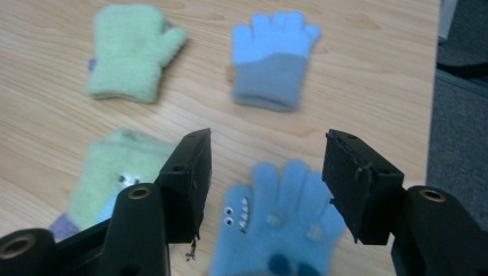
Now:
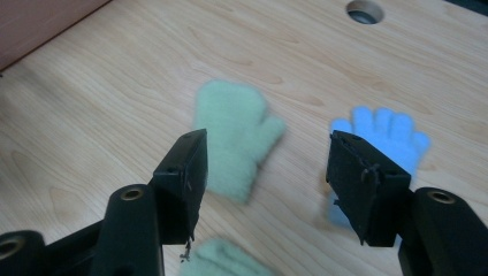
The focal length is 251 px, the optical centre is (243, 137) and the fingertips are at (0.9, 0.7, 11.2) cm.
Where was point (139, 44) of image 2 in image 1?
out of view
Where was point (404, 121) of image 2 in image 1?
[296, 17]
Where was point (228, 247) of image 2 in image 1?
[136, 134]
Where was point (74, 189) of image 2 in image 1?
out of view
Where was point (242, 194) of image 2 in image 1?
[148, 90]
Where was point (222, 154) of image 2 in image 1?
[124, 61]
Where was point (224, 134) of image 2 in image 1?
[124, 45]
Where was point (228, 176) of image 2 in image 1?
[131, 77]
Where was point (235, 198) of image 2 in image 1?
[140, 93]
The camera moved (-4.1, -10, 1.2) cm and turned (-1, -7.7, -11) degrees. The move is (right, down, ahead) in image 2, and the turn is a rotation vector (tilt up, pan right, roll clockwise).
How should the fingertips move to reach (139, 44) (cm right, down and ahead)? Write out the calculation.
Same point in image 1: out of view, so can't triangulate
Depth ≈ 29.9 cm
Right of the camera ≈ -12.5 cm
Down from the camera ≈ -11.2 cm
From the fingertips = (right, down, depth) − fingertips = (-12.5, -11.2, 29.9) − (0.9, 0.7, 11.2) = (-13.4, -11.9, 18.7) cm
Would closing now pinch that exact spot? no
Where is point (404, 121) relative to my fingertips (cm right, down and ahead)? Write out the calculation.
Same point in image 1: (296, 17)
Lens distortion: small
Without the rotation = (296, 17) rotated by (1, 7.7, 11) degrees = (357, 22)
Parallax in y = 22 − 121 = -99 px
Pixels from centre = 22 − 137 = -115 px
Depth = (focal length × move down − pixels from centre × move ahead) / parallax = (251 × (-10) − (-115) × 1.2) / (-99) = (-2510 − (-138)) / (-99) = -2372 / (-99) = 24.0 cm
Right of the camera ≈ 15.6 cm
Down from the camera ≈ -1.6 cm
From the fingertips = (right, down, depth) − fingertips = (15.6, -1.6, 24.0) − (0.9, 0.7, 11.2) = (14.7, -2.3, 12.8) cm
Would closing now pinch that exact spot? no
